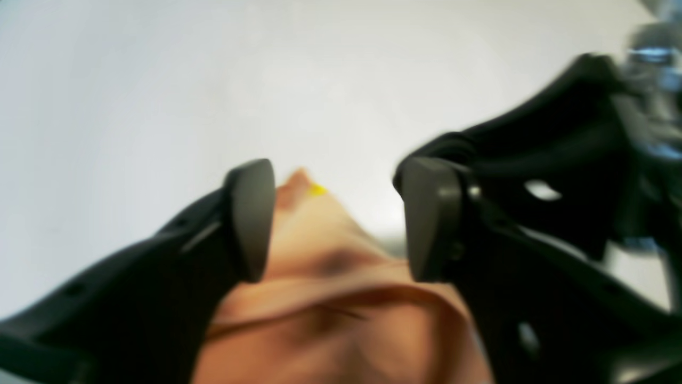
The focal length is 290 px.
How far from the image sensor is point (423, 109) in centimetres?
26.3

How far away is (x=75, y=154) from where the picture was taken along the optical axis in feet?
0.74

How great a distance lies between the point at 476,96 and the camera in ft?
0.89

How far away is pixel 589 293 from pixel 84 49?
38.6 centimetres

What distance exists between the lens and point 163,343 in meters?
0.07

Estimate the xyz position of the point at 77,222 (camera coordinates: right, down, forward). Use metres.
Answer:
(-0.196, 0.020, 0.208)

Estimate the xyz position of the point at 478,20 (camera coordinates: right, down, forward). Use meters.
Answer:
(0.139, -0.184, 0.304)

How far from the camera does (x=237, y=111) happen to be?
0.25 metres

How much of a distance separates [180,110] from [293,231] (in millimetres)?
148

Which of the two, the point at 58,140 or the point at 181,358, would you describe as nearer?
the point at 181,358

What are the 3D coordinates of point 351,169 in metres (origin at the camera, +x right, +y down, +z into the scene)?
(0.004, -0.021, 0.239)

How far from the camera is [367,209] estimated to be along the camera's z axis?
0.23m

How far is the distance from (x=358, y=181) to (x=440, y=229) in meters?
0.16

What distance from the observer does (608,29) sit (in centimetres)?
31.8

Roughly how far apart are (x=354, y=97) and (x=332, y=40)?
0.229ft

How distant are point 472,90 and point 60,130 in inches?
14.08

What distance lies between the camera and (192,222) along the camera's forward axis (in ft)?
0.26

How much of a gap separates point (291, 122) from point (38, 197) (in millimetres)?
198

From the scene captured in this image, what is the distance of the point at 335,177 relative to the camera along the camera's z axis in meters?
0.24

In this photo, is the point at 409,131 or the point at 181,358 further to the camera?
the point at 409,131

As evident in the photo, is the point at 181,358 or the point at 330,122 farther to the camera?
the point at 330,122
